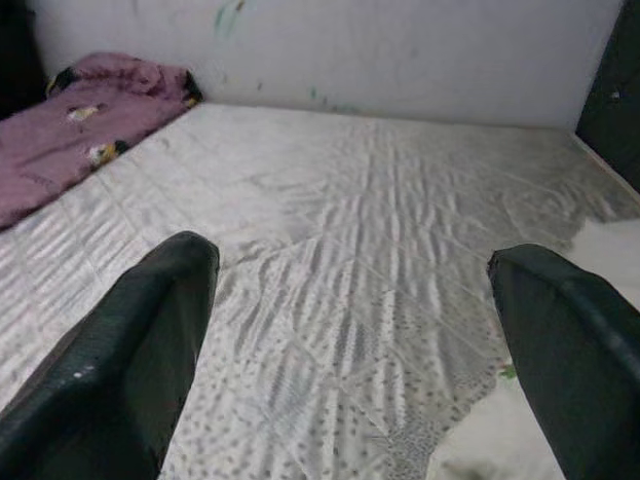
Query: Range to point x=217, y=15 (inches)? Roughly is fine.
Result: 51 in
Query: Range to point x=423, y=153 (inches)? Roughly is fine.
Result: 44 in
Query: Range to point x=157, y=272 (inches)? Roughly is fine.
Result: 3 in
